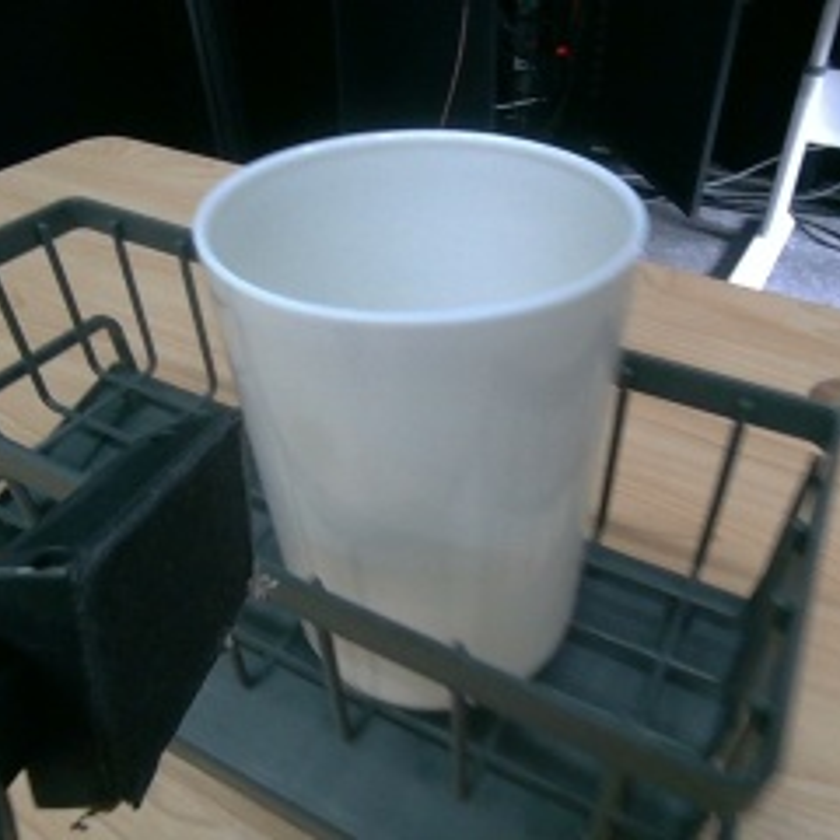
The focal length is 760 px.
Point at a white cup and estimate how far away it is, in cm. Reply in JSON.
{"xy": [421, 393], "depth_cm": 11.0}
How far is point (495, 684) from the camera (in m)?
0.116
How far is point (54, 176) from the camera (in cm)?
50.6
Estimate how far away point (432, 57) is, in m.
1.330
